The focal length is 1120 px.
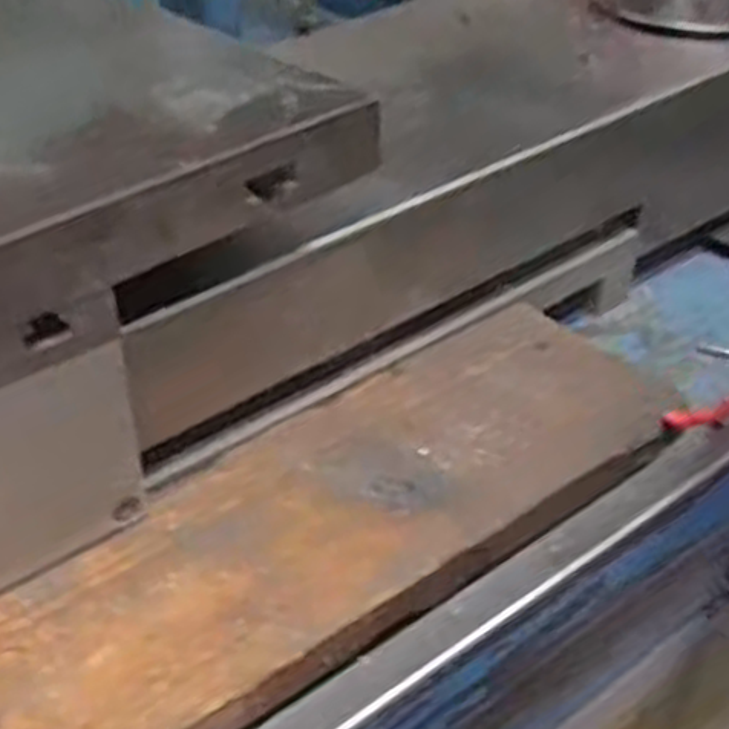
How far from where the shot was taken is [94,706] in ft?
1.352

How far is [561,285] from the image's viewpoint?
685 mm

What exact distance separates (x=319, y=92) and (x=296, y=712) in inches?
10.15

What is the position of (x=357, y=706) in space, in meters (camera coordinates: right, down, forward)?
(-0.002, 0.128, 0.410)

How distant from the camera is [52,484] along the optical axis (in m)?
0.458

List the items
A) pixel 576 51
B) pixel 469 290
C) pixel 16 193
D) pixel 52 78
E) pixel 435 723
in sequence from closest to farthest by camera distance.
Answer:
pixel 16 193 → pixel 435 723 → pixel 52 78 → pixel 469 290 → pixel 576 51

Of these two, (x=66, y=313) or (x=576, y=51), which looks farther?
(x=576, y=51)

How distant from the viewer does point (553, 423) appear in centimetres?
55.4

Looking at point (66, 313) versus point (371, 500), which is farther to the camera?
point (371, 500)

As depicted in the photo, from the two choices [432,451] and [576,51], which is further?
[576,51]

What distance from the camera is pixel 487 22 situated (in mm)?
754

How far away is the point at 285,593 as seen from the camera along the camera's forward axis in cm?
46.8

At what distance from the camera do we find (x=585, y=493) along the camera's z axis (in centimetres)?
51.8

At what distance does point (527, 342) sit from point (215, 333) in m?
0.188

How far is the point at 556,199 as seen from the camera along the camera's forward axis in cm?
67.2

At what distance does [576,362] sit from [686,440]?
0.081 meters

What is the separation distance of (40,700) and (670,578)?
0.984ft

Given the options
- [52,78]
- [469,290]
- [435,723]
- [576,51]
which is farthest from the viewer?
[576,51]

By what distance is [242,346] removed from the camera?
1.736ft

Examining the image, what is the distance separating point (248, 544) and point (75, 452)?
0.285 feet

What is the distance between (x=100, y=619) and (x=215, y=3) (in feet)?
2.456

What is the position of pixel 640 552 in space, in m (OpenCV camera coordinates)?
(0.126, 0.087, 0.520)

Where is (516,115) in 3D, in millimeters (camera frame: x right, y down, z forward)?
(88, -144, 682)
